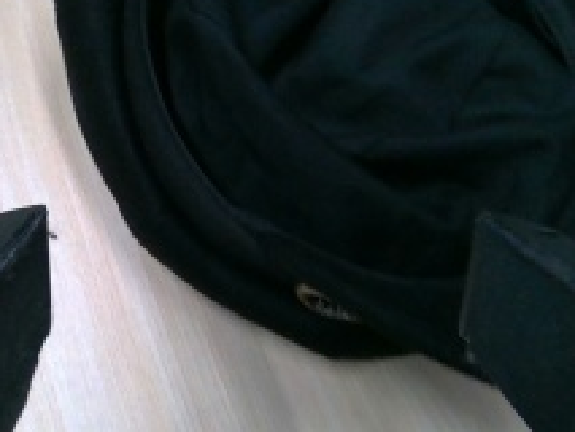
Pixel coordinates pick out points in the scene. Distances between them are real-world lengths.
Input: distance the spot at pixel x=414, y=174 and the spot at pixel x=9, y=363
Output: 0.15 m
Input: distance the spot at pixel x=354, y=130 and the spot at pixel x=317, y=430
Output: 0.10 m
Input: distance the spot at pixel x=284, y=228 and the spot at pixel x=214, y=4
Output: 0.08 m
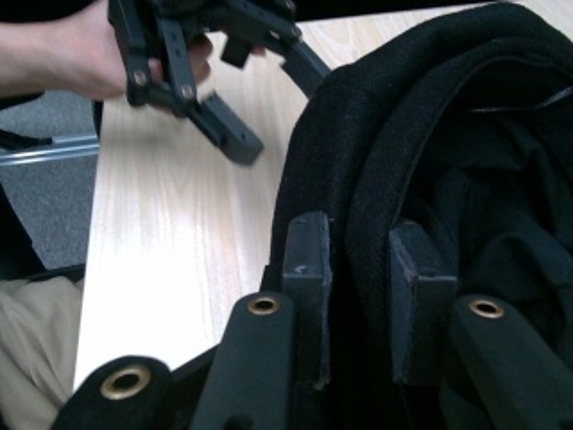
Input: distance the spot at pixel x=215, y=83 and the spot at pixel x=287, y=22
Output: 0.16 m
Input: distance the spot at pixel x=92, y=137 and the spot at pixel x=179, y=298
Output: 1.16 m
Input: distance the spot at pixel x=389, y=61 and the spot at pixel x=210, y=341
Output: 0.20 m
